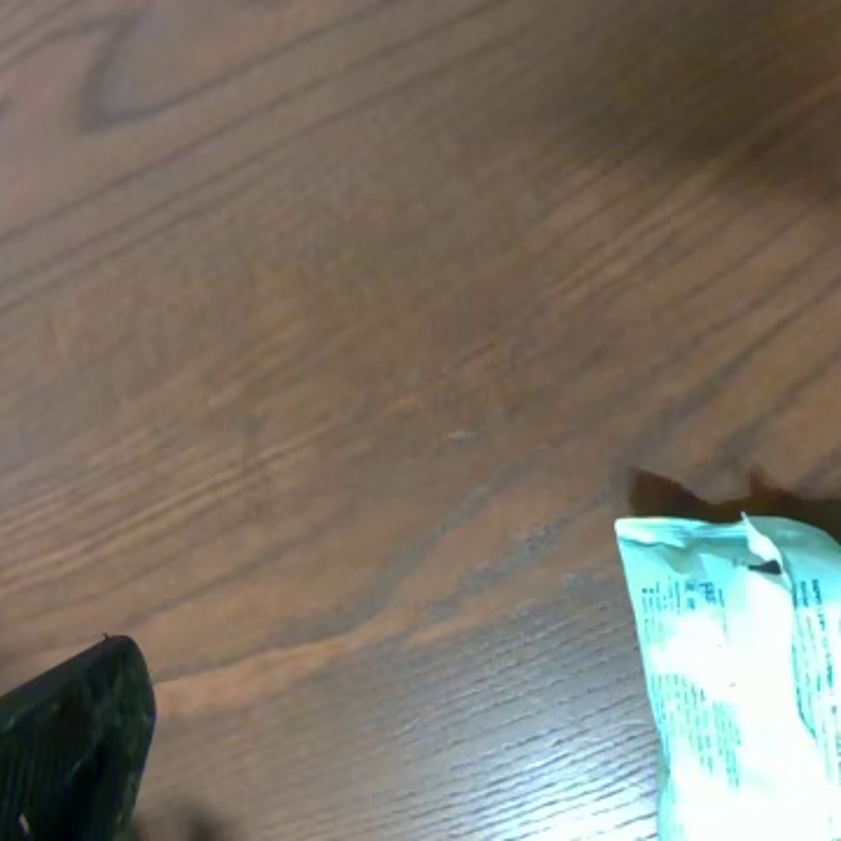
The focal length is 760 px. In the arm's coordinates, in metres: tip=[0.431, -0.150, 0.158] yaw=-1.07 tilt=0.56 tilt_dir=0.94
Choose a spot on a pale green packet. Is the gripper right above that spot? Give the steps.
Pale green packet: at (758, 599)
Where the gripper would land: (639, 564)
Error right in the image ≈ 0.034 m
Error up in the image ≈ -0.008 m
Image right, in the arm's axes = (cos(yaw), sin(yaw)) = (cos(-1.07), sin(-1.07)) = (0.480, -0.877)
Image up, in the arm's axes = (-sin(yaw), cos(yaw)) = (0.877, 0.480)
Move = error right × image right + error up × image up = 0.034 × (0.480, -0.877) + (-0.008) × (0.877, 0.480) = (0.009, -0.034) m
Target = tip + move = (0.431, -0.150) + (0.009, -0.034) = (0.440, -0.184) m
Length of the move = √(0.009² + (-0.034)²) = 0.035 m
Lined up (within 0.02 m)? 0.035 ≥ 0.02, so no
